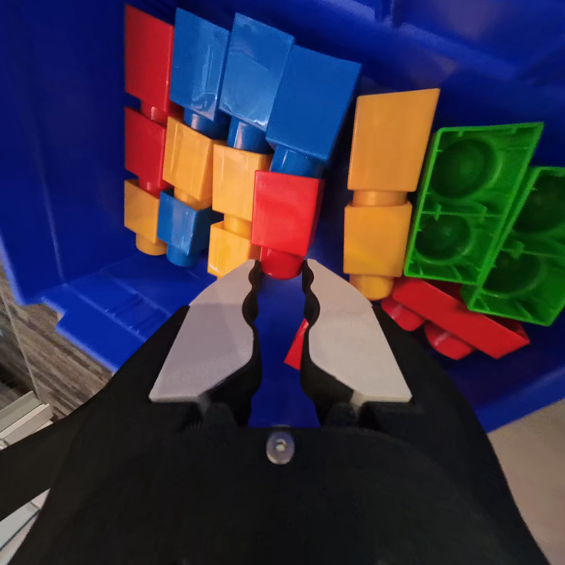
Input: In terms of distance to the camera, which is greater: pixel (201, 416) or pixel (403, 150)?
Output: pixel (403, 150)
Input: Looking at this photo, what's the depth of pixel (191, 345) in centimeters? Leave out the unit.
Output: 7.7
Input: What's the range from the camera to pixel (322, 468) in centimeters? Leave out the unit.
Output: 4.6
